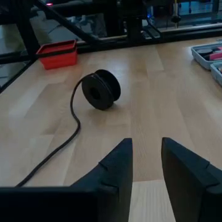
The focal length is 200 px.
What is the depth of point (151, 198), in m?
0.220
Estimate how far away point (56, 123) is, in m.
0.364
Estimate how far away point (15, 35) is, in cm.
79.0
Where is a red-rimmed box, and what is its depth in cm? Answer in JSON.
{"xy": [58, 56], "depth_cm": 59.5}
